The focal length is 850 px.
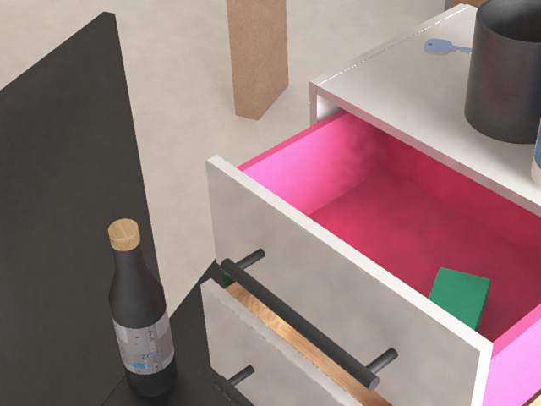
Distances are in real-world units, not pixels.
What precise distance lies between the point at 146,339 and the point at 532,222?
1.380ft

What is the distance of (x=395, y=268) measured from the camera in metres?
0.741

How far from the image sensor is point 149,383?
3.145ft

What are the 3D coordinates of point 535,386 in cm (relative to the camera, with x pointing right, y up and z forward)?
(19.4, -13.5, 63.1)

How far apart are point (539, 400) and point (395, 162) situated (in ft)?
0.882

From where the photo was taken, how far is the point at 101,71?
1.234m

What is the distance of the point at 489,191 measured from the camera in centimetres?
75.5

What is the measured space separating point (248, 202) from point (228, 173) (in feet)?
0.096

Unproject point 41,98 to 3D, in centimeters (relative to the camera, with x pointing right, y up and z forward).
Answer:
(-30.6, 14.0, 112.7)

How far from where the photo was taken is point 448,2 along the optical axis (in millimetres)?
2815

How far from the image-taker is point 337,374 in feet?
2.670

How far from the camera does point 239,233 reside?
696mm

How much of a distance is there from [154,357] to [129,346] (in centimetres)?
3.2

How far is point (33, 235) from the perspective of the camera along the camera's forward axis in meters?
1.187

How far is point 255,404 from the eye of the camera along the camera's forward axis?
0.783m

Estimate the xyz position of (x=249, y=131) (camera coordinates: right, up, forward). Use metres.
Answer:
(-0.060, 0.206, 2.447)

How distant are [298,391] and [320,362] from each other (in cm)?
13.1

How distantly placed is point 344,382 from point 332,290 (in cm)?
21.3
